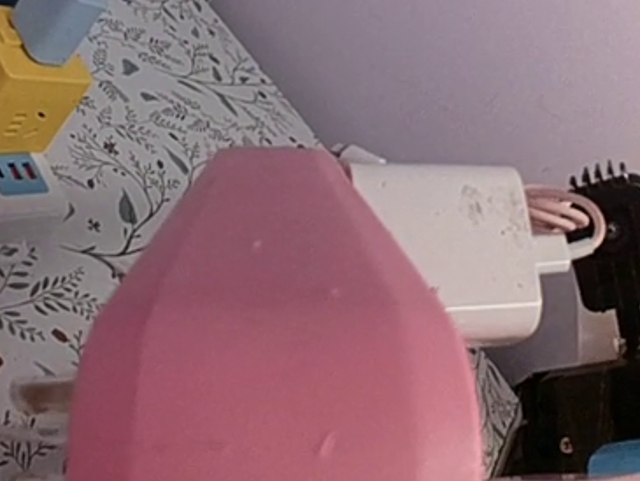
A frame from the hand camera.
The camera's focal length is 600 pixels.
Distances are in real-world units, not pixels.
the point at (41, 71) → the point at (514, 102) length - 575 millimetres
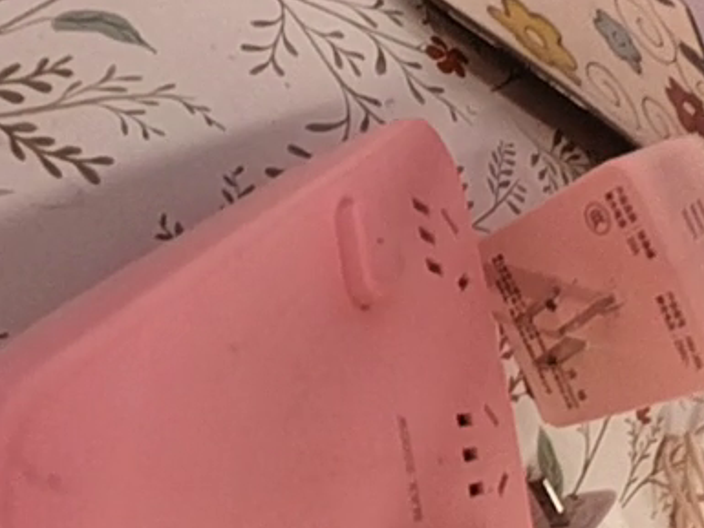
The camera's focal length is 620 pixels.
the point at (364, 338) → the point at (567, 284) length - 83 millimetres
